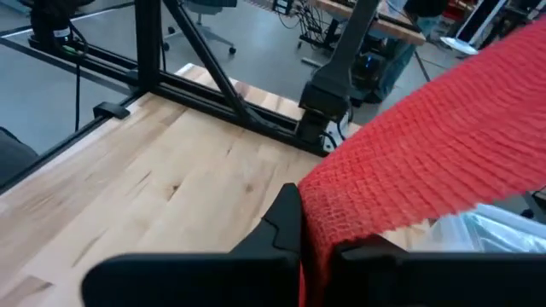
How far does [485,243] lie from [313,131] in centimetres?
33.4

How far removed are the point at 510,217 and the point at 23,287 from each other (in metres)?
0.548

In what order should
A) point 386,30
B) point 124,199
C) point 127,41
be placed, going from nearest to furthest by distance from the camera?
1. point 124,199
2. point 386,30
3. point 127,41

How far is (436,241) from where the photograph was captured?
1.105 ft

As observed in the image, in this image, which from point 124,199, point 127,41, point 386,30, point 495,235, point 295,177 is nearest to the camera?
point 495,235

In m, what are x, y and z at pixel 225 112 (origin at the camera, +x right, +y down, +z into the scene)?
(-0.100, -0.084, 0.591)

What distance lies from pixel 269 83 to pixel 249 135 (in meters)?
2.043

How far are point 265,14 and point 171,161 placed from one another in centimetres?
413.8

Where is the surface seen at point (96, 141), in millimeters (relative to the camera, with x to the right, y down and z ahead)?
(-293, -17, 456)

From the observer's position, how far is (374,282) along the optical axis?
0.144 feet

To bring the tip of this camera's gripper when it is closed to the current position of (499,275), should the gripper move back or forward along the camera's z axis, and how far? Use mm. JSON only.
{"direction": "back", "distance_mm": 76}

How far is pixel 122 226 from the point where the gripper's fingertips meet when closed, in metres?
0.336

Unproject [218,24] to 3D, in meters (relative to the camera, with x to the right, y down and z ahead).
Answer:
(-0.639, -1.523, 3.278)

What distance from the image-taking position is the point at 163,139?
0.501 meters

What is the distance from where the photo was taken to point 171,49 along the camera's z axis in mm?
2506

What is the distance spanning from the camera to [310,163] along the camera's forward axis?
561 millimetres

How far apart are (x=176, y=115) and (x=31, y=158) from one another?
24.0cm

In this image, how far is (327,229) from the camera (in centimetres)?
6.9

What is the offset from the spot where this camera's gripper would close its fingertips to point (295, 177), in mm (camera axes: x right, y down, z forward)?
(34, 31, 410)

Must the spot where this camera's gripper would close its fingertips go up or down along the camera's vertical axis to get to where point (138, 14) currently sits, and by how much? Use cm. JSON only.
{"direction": "up", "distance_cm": 26.9}

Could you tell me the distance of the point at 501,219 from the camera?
322mm

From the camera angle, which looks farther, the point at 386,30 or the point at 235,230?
the point at 386,30

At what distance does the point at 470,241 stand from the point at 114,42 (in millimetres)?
2782

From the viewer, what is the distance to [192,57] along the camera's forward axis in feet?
8.111

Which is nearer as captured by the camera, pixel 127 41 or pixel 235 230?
pixel 235 230

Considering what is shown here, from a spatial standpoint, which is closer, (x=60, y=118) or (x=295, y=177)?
(x=295, y=177)

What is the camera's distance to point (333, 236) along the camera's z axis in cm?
6.5
